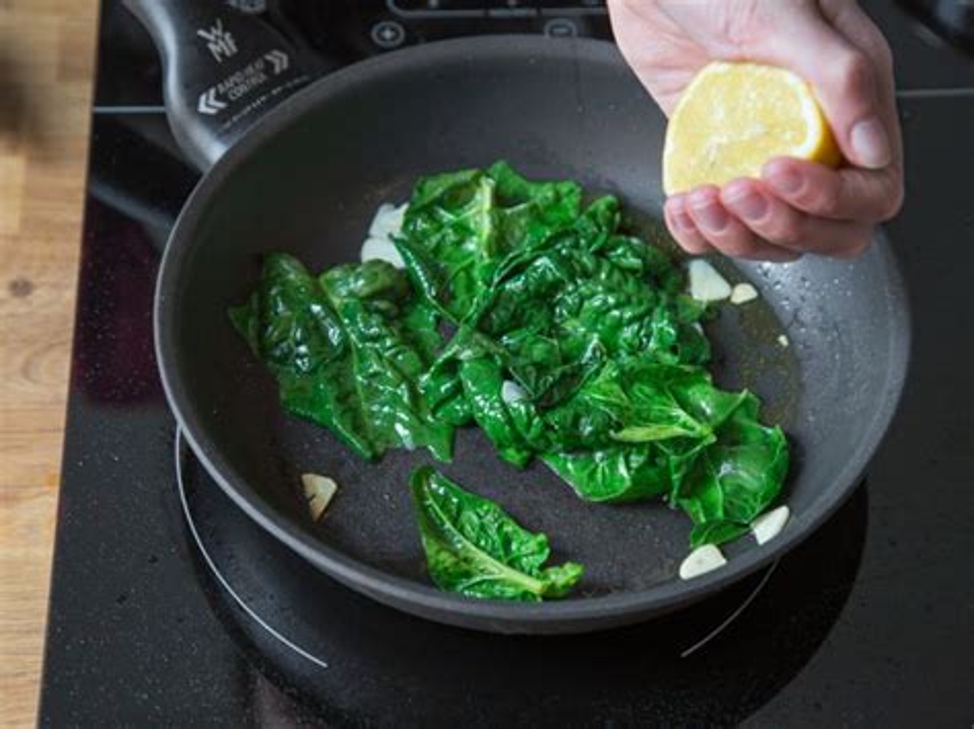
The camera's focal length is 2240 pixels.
[request] Give me the range from the camera to the lemon half seen at (742, 126). Roughly is fine.
[reply] Roughly 32 inches.
[request] How wide do my fingers need to spread to hold the lemon half seen at (742, 126)? Roughly is fine.
[reply] Roughly 2 inches.
